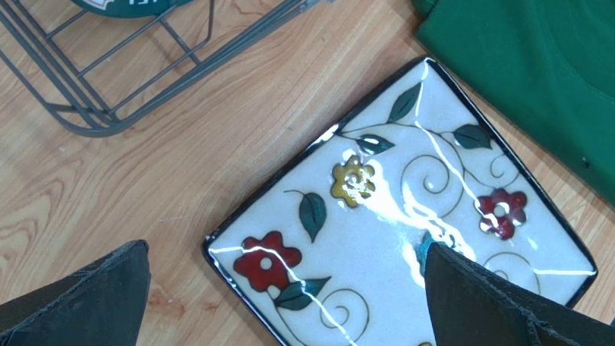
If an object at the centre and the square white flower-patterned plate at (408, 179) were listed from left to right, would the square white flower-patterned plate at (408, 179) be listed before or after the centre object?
after
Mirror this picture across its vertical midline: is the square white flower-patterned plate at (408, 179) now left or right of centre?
left
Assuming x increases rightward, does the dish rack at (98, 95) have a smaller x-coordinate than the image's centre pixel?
yes
